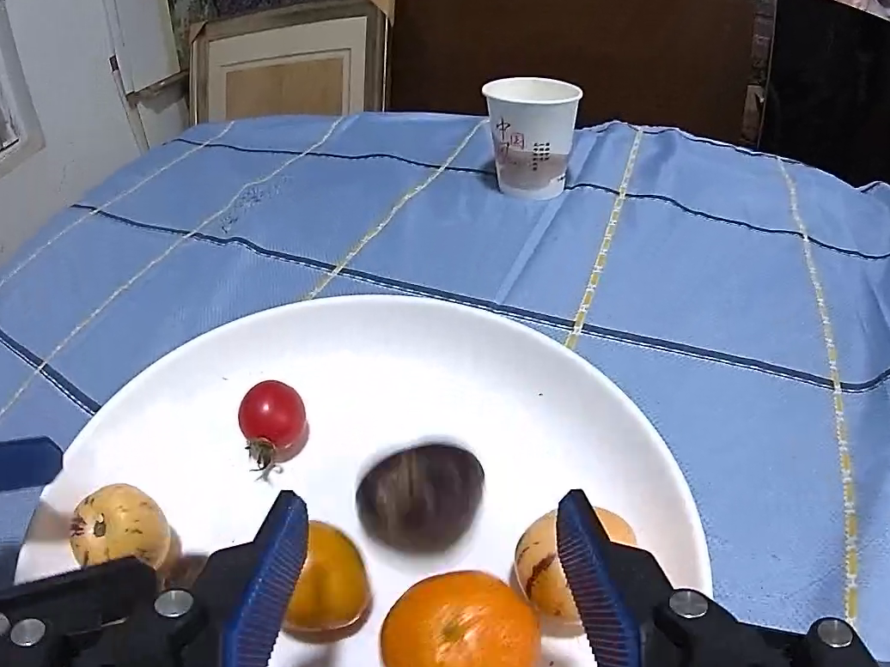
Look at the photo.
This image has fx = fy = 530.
Query: Is the dark brown knobbly fruit @ x=419, y=496's width under 10cm? Answer in JSON.
Result: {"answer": true}
Query: hey which is further back, the dark brown knobbly fruit @ x=419, y=496 or the paper cup
Answer in JSON.
Result: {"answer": "paper cup"}
Query: How far is the white plate from where the picture was taken? Answer in centimeters. Answer in JSON.
Result: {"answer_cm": 24.0}
